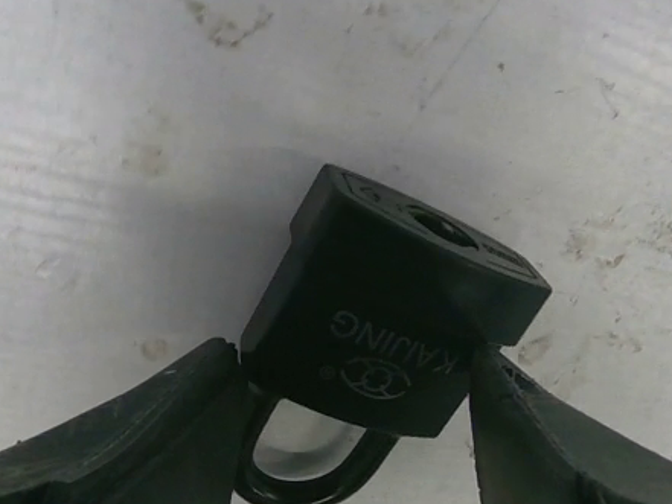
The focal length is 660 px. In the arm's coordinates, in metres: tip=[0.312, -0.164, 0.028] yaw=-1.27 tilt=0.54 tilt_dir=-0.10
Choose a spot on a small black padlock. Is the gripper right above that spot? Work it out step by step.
Small black padlock: at (398, 293)
Spot straight below the gripper: (351, 353)
Error right in the image ≈ 0.008 m
Error up in the image ≈ 0.019 m
Image right, in the arm's axes = (cos(yaw), sin(yaw)) = (cos(-1.27), sin(-1.27)) = (0.296, -0.955)
Image up, in the arm's axes = (-sin(yaw), cos(yaw)) = (0.955, 0.296)
Move = error right * image right + error up * image up = 0.008 * (0.296, -0.955) + 0.019 * (0.955, 0.296) = (0.021, -0.002) m
Target = tip + move = (0.312, -0.164) + (0.021, -0.002) = (0.333, -0.166) m
Distance to move = sqrt(0.021^2 + (-0.002)^2) = 0.021 m
Lined up (within 0.02 m)? 0.021 >= 0.02, so no
